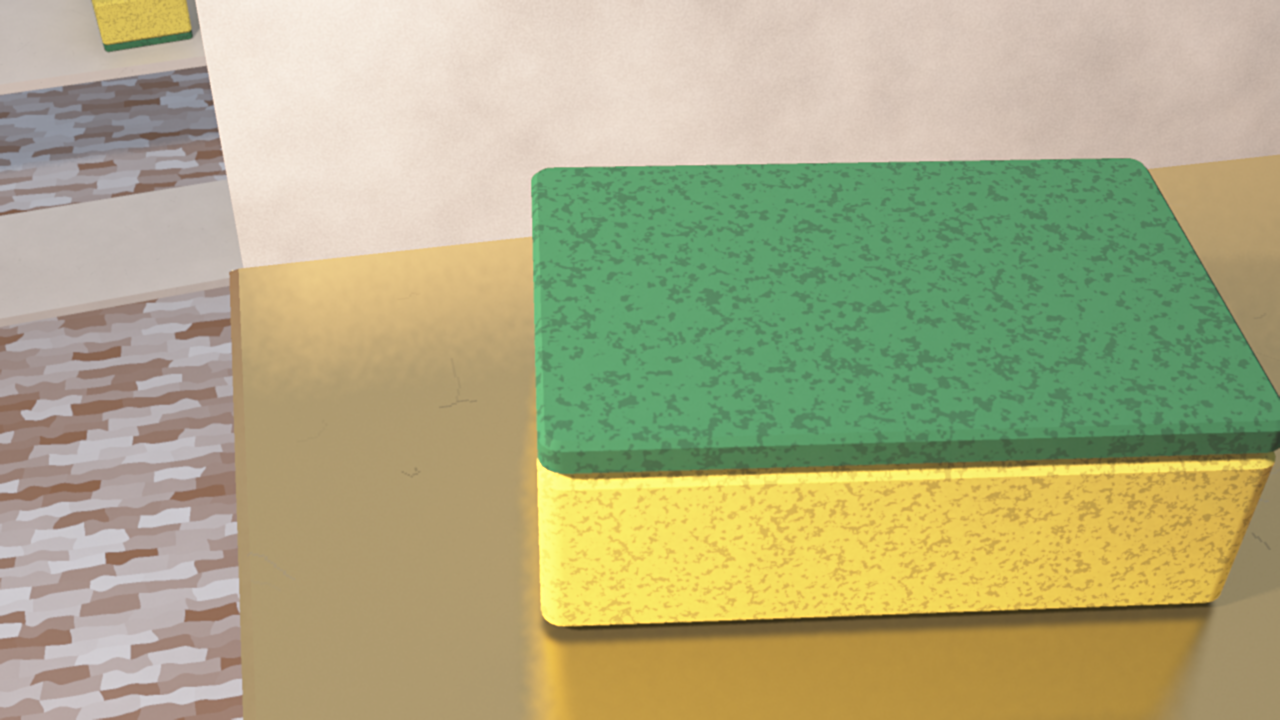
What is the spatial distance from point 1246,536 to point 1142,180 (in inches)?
2.31

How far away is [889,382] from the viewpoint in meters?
0.21

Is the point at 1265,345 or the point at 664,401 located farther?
the point at 1265,345

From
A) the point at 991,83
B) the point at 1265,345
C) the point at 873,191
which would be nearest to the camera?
the point at 873,191

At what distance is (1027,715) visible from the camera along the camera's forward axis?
21.1 centimetres

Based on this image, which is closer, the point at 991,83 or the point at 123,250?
the point at 991,83

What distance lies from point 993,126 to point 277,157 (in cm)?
23.5

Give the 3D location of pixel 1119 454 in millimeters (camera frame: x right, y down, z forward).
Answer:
(64, 13, 203)

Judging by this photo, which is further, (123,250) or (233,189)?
(123,250)

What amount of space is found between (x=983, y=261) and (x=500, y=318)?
9.0 centimetres

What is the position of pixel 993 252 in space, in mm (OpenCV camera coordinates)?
(53, -16, 230)

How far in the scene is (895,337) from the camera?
21.4 centimetres

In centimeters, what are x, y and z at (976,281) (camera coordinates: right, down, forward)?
(4.9, -1.2, 22.4)

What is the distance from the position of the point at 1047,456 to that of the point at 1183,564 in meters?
0.03

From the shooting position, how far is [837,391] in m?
0.20

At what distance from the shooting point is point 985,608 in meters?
0.22

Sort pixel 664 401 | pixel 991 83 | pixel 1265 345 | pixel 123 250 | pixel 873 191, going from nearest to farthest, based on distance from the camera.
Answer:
pixel 664 401, pixel 873 191, pixel 1265 345, pixel 991 83, pixel 123 250

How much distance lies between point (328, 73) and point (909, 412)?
0.952 ft

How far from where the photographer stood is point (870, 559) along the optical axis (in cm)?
21.4

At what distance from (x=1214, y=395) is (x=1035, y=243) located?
0.126 feet

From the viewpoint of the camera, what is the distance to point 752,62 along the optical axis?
476mm

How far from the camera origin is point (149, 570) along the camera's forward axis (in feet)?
3.46

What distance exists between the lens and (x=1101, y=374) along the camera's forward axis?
0.21 metres
